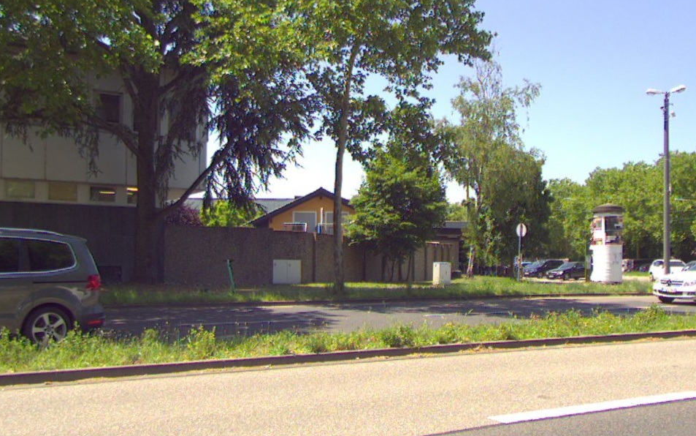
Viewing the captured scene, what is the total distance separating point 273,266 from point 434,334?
22492 mm

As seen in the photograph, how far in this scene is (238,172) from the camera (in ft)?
83.2

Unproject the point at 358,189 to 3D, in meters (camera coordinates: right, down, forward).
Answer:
(0.50, -1.34, 36.52)

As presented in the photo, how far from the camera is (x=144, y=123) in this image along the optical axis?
25.2m

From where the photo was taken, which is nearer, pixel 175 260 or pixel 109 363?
pixel 109 363

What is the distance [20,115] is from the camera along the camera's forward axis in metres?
22.7

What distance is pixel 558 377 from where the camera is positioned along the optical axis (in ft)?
26.9

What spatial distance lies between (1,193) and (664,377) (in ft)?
77.1

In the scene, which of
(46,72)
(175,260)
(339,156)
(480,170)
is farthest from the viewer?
(480,170)

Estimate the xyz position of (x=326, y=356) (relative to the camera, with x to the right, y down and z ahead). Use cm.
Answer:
(-30, 176, 946)

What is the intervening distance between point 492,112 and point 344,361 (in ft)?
124

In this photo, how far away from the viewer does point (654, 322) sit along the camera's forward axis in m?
13.6

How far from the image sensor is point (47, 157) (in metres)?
25.7

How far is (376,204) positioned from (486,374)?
26465 mm

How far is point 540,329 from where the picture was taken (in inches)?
474

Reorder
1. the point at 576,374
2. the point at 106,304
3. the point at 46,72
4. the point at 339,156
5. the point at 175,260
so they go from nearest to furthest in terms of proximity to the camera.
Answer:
the point at 576,374 < the point at 106,304 < the point at 46,72 < the point at 339,156 < the point at 175,260

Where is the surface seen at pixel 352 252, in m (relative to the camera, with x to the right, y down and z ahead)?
(0.16, 1.69, 37.14)

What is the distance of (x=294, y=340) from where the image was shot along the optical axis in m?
10.0

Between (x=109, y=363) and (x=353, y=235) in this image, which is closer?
(x=109, y=363)

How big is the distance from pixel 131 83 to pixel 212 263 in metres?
7.72

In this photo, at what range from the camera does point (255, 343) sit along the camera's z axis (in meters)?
9.51

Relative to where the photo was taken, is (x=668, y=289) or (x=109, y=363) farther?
(x=668, y=289)

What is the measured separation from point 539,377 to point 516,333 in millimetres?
3337
